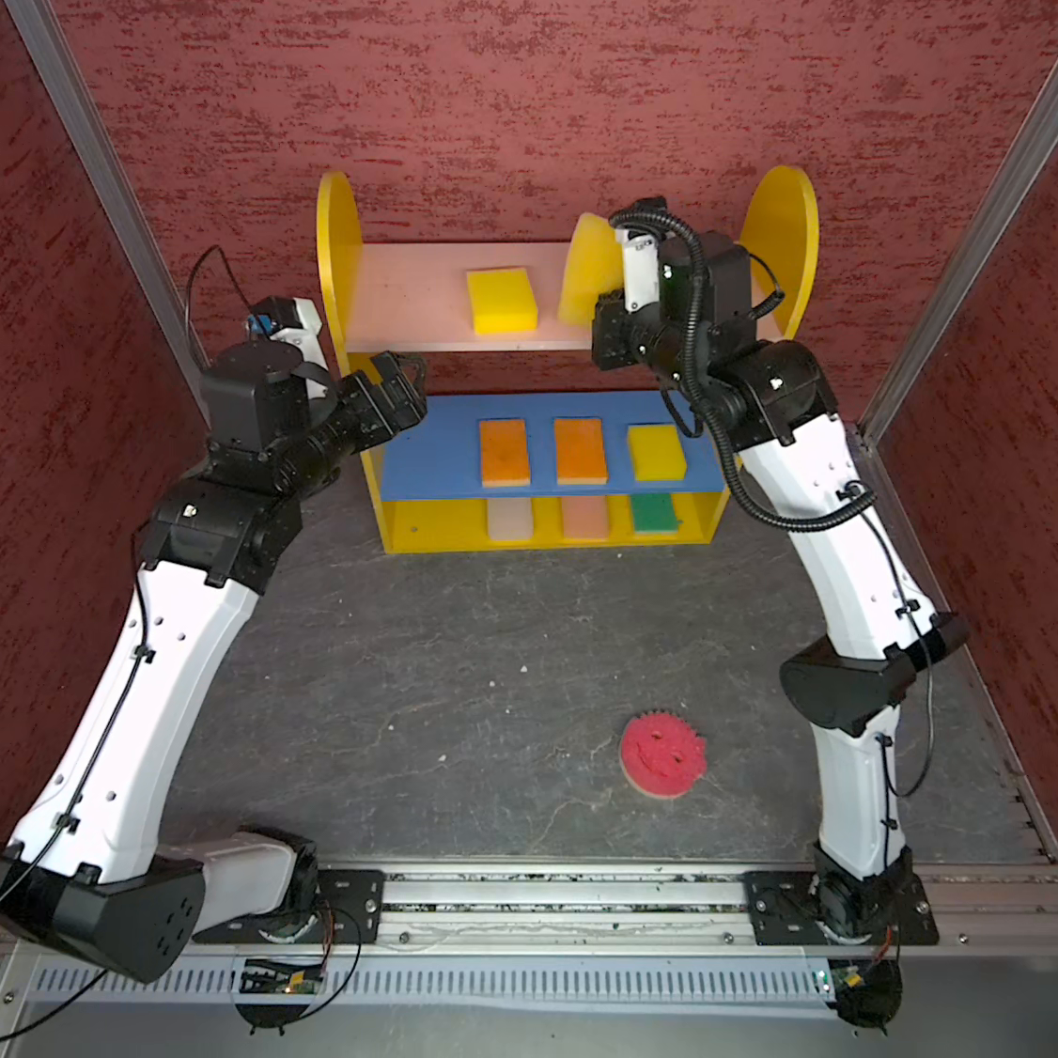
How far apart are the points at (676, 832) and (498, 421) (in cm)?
59.2
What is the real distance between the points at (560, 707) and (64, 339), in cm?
78.2
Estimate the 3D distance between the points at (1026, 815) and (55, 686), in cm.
120.2
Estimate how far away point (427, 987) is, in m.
0.711
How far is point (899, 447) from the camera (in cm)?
121.6
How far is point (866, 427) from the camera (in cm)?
126.2
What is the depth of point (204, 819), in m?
0.819
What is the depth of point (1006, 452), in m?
0.941
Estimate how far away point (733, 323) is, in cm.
52.2
